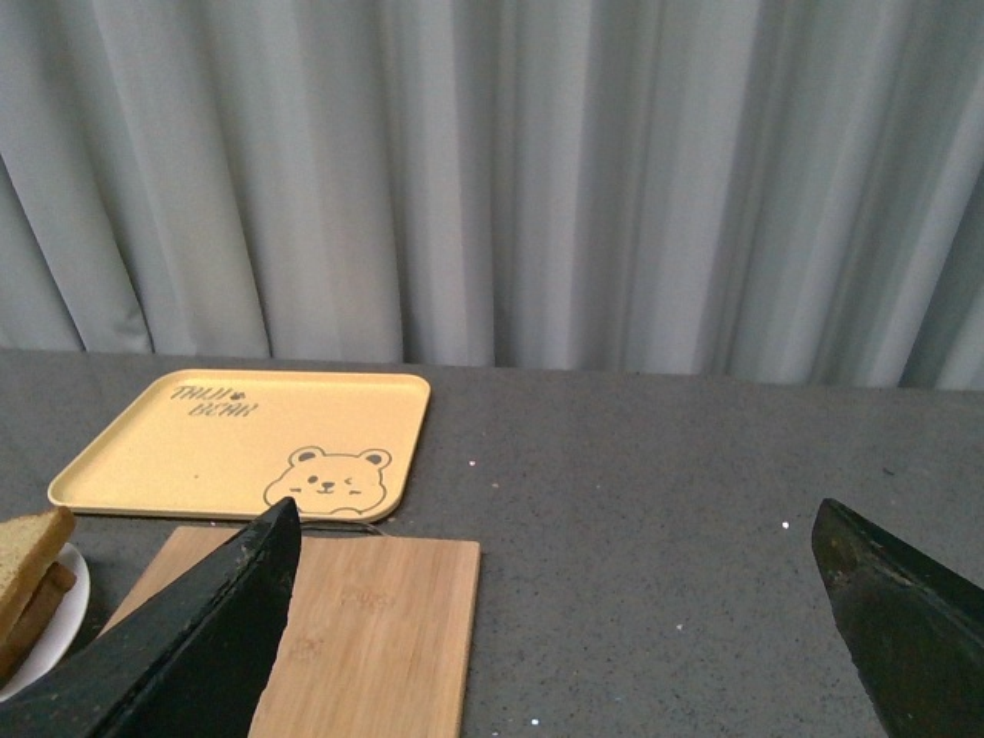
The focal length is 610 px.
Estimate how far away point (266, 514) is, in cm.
9.1
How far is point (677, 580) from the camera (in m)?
0.446
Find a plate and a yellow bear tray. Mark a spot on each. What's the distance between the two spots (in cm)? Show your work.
Plate: pixel (59, 634), depth ≈ 38.6 cm
Yellow bear tray: pixel (212, 442), depth ≈ 59.8 cm
Gap in the image plane ≈ 10.0 cm
Depth gap = 59.8 − 38.6 = 21.2 cm
Total distance = √(gap in the image plane² + depth gap²) = √(10.0² + 21.2²) = 23.4 cm
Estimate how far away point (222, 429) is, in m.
0.617
